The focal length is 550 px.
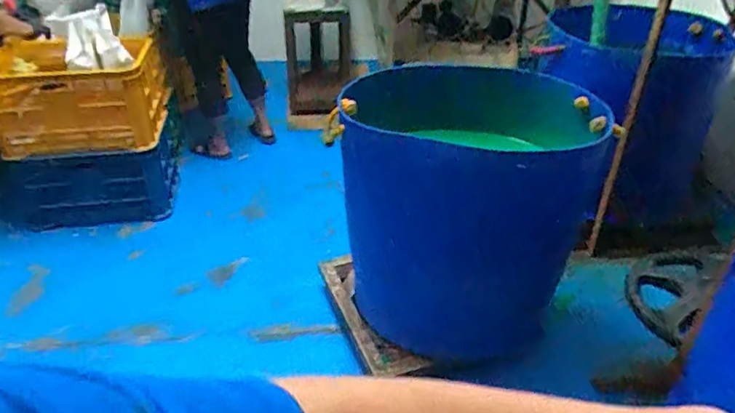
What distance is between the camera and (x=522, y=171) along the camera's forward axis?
3.840ft

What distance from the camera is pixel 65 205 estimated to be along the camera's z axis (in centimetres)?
189.0

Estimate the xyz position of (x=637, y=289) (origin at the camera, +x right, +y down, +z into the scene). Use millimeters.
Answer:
(861, 264, 1763)

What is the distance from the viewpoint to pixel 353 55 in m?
2.810

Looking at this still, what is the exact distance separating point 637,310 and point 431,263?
75.7 centimetres

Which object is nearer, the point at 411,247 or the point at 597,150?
the point at 597,150

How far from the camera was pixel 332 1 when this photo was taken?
7.763ft

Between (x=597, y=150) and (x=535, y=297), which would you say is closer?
(x=597, y=150)

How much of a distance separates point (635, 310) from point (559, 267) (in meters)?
0.541

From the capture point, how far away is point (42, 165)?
177.6 centimetres

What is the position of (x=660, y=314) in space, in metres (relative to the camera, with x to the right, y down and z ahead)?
(0.894, 0.330, 1.686)

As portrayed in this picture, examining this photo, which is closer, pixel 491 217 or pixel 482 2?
pixel 491 217

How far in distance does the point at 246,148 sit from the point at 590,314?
1413 millimetres

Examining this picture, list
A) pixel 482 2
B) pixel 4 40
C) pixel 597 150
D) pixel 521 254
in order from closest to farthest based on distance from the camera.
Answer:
pixel 597 150 → pixel 521 254 → pixel 4 40 → pixel 482 2

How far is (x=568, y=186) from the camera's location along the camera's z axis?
48.58 inches

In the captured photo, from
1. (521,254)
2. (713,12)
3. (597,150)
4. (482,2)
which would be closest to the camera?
(597,150)

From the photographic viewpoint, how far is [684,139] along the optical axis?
1694 mm

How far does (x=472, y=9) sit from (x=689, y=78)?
133.9 centimetres

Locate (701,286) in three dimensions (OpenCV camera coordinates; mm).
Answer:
(992, 238, 1637)

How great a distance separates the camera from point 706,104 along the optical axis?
162.9 centimetres

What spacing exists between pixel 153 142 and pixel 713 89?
175.2 cm

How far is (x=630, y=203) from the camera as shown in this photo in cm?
180.0

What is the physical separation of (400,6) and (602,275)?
140.6cm
